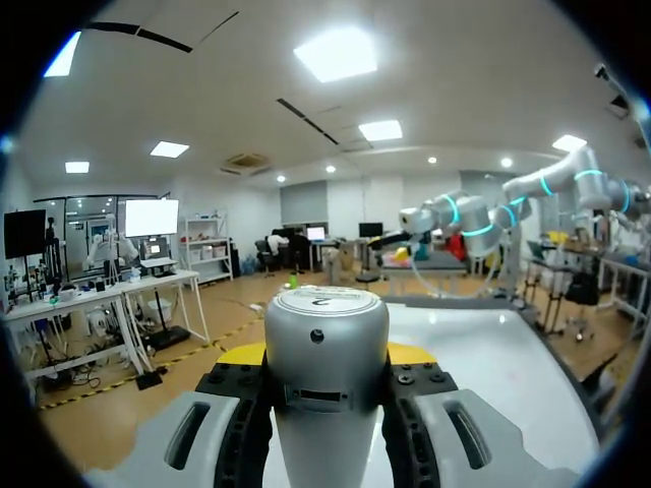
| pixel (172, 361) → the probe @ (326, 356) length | 2.14 m. |
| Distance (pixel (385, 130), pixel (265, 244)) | 3.99 m. |
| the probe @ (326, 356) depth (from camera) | 0.07 m. |
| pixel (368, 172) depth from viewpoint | 4.85 m. |
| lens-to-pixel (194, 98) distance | 1.59 m. |
